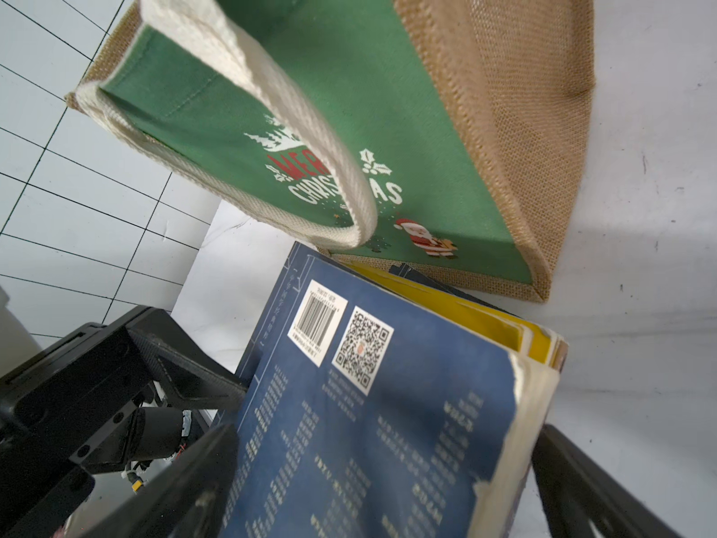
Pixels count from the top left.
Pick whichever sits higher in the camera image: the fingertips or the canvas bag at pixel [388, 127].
the canvas bag at pixel [388, 127]
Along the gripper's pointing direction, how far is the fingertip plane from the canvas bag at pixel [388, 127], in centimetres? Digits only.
8
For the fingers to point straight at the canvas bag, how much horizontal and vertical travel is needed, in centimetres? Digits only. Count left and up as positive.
(0, 8)
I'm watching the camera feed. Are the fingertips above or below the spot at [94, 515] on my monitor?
above
